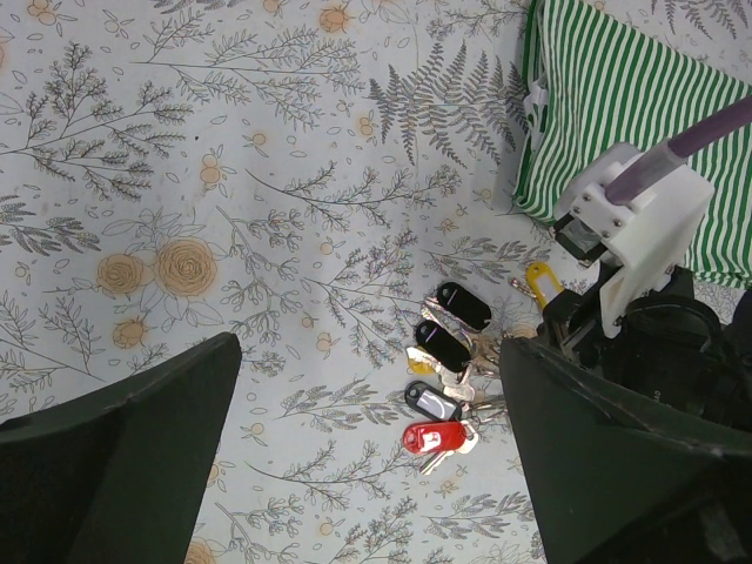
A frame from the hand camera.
Which direction, left or right, would you tug the striped cloth located at 606,85 to get it farther from the middle of the image? Answer: Right.
If a printed copy of the photo were rotated by 180 degrees once, where would the striped cloth located at 606,85 be, right or left? Answer: Left.
